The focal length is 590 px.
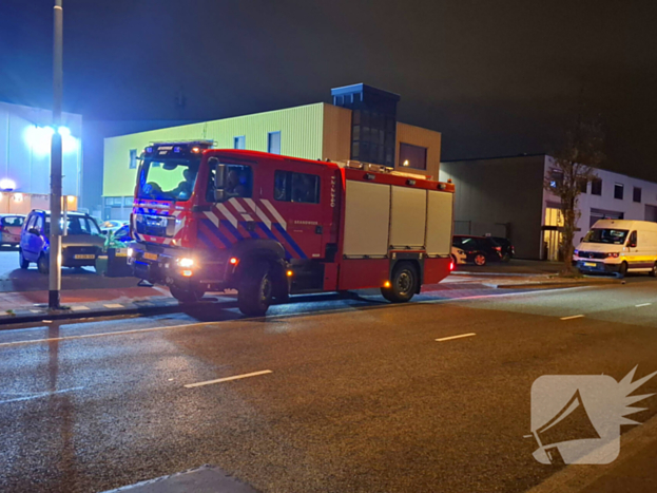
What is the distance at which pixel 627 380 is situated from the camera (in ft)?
26.1

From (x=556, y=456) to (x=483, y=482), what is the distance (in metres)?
0.99

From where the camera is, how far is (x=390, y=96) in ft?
119

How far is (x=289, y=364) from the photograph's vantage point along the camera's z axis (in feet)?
26.4

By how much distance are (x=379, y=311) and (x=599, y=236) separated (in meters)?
19.7

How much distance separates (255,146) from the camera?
36.1 metres

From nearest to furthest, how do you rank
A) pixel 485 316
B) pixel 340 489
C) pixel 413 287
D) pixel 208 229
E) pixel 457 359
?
1. pixel 340 489
2. pixel 457 359
3. pixel 208 229
4. pixel 485 316
5. pixel 413 287

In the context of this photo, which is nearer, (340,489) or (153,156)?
(340,489)

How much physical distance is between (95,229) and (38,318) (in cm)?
1054

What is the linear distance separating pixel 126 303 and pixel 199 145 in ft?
13.4

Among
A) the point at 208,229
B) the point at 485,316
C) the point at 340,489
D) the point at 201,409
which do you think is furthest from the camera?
the point at 485,316

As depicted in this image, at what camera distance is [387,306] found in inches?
582

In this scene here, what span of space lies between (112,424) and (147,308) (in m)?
7.29

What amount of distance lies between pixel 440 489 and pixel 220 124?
118 feet

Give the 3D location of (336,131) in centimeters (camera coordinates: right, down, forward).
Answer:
(48, -652, 3353)

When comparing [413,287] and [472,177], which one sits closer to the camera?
[413,287]

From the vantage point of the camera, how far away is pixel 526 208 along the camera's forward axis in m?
45.5

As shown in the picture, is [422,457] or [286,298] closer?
[422,457]

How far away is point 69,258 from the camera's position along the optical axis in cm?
1829

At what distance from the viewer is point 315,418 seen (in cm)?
581

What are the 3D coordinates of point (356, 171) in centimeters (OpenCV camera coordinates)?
(68, -180, 1420)

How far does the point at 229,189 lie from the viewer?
37.8 feet

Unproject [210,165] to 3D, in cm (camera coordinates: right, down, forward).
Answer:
(-226, -156, 1133)
